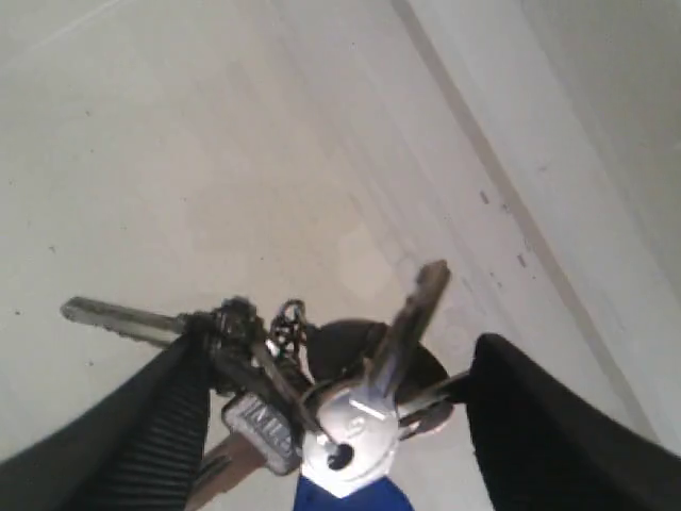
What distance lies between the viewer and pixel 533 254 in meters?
0.218

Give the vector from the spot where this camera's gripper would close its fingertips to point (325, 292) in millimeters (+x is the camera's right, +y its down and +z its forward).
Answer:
(-5, -9, 88)

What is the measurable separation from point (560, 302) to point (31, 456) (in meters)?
0.200

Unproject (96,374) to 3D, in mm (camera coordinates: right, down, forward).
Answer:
(-90, 52, 197)

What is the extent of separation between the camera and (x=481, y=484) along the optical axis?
0.217m

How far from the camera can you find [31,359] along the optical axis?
19.3 cm

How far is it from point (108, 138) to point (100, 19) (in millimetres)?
44

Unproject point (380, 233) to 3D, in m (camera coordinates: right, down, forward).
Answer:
(0.017, 0.000, 0.211)

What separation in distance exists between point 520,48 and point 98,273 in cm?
18.7

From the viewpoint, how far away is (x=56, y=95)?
0.639ft

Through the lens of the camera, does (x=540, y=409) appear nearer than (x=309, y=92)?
Yes

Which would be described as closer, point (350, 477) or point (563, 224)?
point (350, 477)

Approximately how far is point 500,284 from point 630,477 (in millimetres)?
154

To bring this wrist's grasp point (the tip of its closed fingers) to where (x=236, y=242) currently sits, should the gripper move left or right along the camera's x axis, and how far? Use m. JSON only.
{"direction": "left", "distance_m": 0.039}

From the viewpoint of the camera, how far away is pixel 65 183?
19.5 centimetres

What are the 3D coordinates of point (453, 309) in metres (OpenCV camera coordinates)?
(0.047, 0.031, 0.215)

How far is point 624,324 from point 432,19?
5.85 inches

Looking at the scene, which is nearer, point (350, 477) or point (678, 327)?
point (350, 477)

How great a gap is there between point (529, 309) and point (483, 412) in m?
0.119

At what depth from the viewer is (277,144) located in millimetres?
206

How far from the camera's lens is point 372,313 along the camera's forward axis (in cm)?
21.1

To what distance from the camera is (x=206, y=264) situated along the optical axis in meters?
0.202

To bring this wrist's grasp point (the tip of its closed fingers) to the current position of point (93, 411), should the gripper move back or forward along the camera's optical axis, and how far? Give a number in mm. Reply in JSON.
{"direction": "back", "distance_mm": 37}

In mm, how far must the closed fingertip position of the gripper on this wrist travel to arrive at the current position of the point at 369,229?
97

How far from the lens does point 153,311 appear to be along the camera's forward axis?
199 mm
